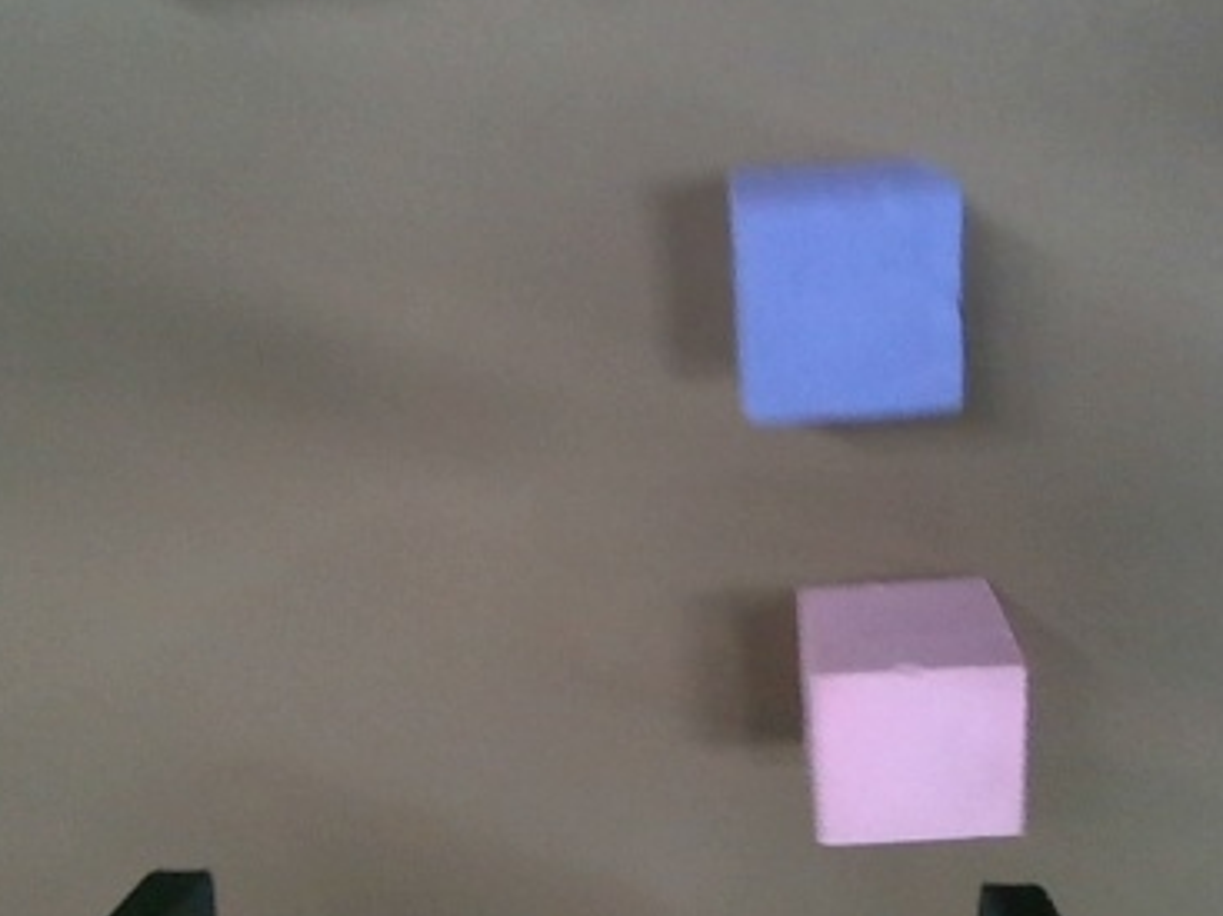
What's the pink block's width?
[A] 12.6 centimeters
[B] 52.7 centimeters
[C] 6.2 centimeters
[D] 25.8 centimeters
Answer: C
